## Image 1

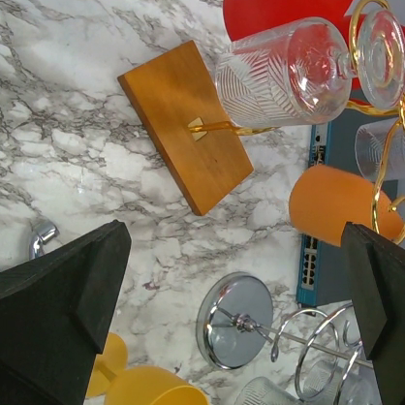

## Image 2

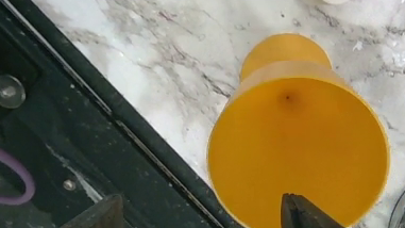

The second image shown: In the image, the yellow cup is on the right.
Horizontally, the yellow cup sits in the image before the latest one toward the left.
